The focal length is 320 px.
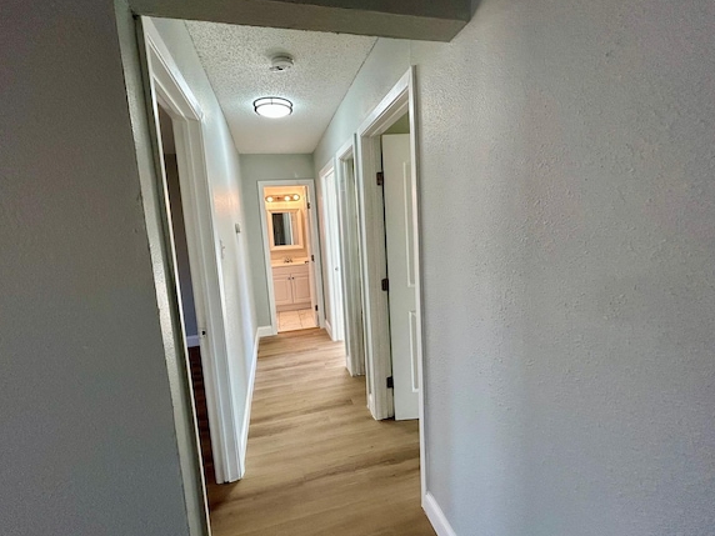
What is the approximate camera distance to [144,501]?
0.83 meters

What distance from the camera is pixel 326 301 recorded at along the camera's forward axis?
424 centimetres

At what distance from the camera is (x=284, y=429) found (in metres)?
2.27

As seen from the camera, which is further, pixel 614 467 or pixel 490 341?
pixel 490 341

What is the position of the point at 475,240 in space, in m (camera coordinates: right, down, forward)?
(0.36, -0.09, 1.00)

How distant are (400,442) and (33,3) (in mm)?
2404

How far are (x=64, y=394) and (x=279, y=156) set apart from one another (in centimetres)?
366

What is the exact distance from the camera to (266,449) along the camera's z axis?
2.07 m

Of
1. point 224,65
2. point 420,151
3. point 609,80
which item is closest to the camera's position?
point 609,80

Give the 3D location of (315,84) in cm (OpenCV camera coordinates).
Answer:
(-27, -117, 203)

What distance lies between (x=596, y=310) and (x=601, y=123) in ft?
1.19

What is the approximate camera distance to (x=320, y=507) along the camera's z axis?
164 cm

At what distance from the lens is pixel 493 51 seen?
2.79 feet

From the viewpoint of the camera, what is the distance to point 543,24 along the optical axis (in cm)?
70

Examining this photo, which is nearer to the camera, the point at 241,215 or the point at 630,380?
the point at 630,380

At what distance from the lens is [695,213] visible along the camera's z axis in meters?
0.49

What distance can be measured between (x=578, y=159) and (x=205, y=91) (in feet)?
6.00

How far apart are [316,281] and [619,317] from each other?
3.90 meters

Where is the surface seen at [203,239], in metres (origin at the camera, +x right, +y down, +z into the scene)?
(-0.77, -0.14, 1.59)

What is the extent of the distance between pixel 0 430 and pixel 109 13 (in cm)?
97

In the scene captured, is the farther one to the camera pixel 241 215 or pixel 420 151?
pixel 241 215

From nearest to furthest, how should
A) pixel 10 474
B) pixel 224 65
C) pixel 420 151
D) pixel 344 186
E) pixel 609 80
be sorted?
pixel 609 80
pixel 10 474
pixel 420 151
pixel 224 65
pixel 344 186

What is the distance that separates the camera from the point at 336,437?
215 centimetres
